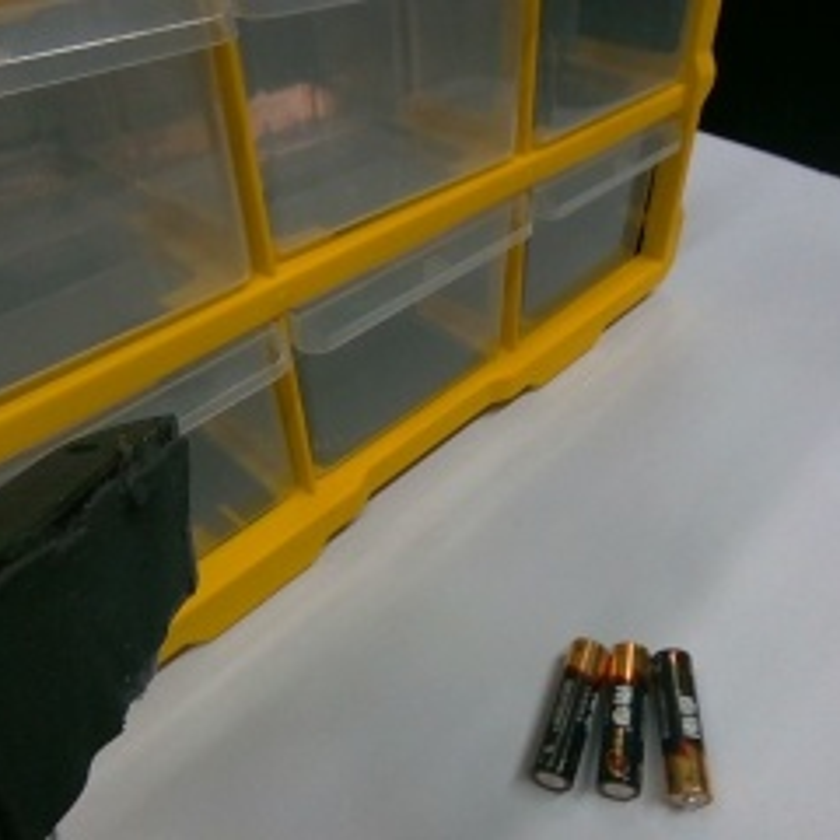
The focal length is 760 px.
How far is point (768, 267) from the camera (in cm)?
47.3
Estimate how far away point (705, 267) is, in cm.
47.0
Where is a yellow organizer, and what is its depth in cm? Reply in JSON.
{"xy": [285, 218], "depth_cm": 22.5}
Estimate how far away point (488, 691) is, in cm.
26.2
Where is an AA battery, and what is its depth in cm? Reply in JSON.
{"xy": [624, 680], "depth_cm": 25.2}
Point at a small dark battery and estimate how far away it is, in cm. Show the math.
Pixel: (561, 743)
Edge pixels: (550, 785), (594, 641)
Apparent size = sqrt((594 - 550)**2 + (785 - 641)**2) = 151 px
Physical size ~ 4.9 cm
Distance = focal length * physical size / apparent size = 760 * 4.9 / 151 = 24.7 cm
